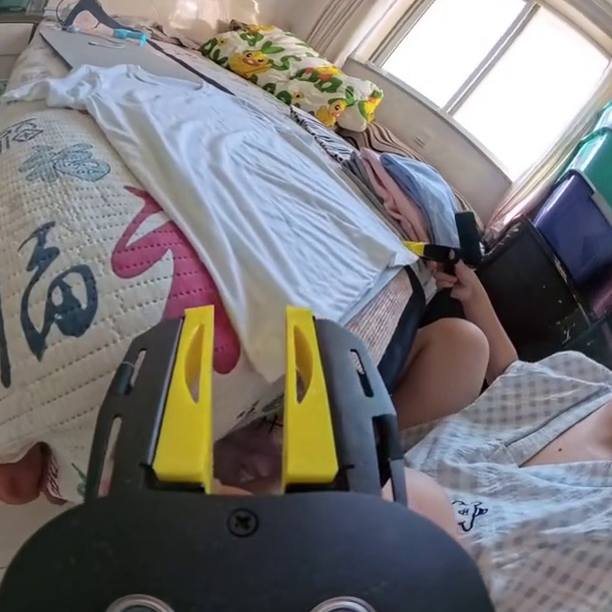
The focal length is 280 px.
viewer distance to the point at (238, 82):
111.2cm
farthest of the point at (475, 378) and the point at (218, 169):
the point at (475, 378)
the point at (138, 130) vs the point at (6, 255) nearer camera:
the point at (6, 255)
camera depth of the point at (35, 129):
19.7cm
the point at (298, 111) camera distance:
102.7cm
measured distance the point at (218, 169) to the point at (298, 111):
92.9cm
